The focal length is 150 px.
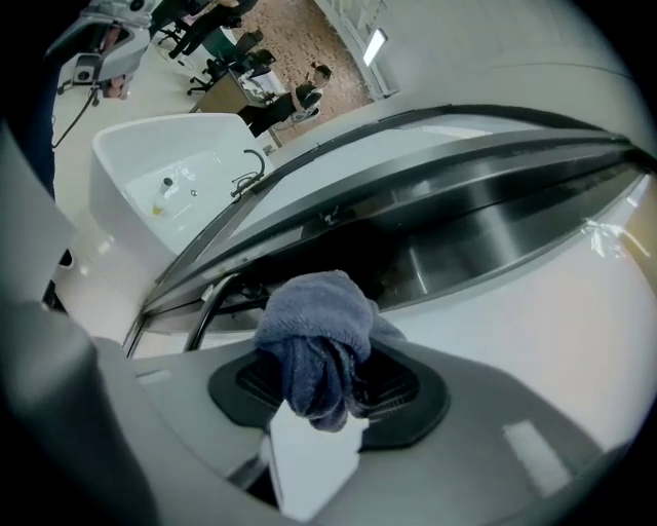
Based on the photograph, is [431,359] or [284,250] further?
[284,250]

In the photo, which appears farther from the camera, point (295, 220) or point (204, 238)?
point (204, 238)

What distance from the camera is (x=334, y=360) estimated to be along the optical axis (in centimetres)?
7.8

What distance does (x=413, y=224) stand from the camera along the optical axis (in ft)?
0.453

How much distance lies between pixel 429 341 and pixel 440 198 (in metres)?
0.123

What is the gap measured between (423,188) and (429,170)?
38 millimetres

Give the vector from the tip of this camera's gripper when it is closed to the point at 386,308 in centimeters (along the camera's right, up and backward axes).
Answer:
(5.0, 1.6, -0.1)

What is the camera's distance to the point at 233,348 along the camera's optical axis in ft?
0.230

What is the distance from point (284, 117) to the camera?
1.532m

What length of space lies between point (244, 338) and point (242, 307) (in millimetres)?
45

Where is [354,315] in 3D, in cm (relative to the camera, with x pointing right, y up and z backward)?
(1.5, -3.3, -8.6)

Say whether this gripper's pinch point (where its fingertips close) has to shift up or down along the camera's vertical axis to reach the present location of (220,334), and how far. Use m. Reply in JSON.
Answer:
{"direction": "down", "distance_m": 0.061}

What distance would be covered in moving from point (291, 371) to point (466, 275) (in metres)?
0.132

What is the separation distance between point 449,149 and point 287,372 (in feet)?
0.914

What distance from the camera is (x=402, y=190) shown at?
0.145 m

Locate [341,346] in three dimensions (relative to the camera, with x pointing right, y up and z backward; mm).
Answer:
(7, -49, -78)

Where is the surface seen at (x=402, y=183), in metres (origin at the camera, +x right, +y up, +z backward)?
(0.083, 0.084, -0.153)

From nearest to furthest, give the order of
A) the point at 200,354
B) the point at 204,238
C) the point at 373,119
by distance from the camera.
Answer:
the point at 200,354, the point at 204,238, the point at 373,119

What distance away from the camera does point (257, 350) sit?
0.073 m

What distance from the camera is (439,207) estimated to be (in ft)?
0.410

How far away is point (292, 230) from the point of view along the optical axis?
7.58 inches

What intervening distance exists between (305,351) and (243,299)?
0.151 m

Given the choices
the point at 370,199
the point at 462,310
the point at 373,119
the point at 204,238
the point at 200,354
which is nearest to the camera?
the point at 200,354

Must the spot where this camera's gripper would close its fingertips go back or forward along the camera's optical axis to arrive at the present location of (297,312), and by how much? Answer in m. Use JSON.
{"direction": "back", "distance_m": 0.029}

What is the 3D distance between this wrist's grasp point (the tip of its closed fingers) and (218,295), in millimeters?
115

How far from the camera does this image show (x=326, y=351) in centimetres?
7.8
